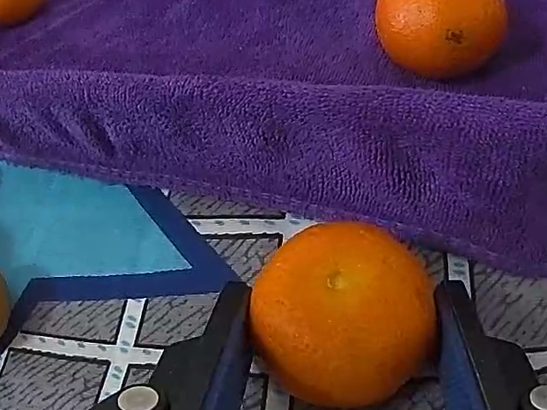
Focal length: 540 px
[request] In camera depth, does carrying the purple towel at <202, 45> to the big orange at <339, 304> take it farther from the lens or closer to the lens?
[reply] closer
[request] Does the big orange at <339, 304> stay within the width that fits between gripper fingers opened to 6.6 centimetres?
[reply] yes
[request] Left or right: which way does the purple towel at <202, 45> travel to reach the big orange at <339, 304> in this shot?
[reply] right
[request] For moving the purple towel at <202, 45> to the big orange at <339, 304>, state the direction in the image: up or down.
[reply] down
